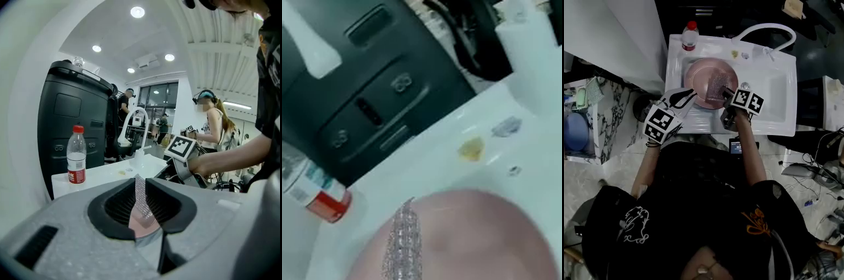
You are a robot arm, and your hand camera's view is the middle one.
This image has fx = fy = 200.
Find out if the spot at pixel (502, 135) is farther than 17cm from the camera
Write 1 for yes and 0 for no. 1
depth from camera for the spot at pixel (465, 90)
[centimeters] 62.3cm
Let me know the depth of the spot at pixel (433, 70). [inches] 22.1in
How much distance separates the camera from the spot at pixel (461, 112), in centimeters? 32.2cm
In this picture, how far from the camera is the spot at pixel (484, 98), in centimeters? 31.4cm
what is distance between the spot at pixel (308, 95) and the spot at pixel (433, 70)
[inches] 13.2in
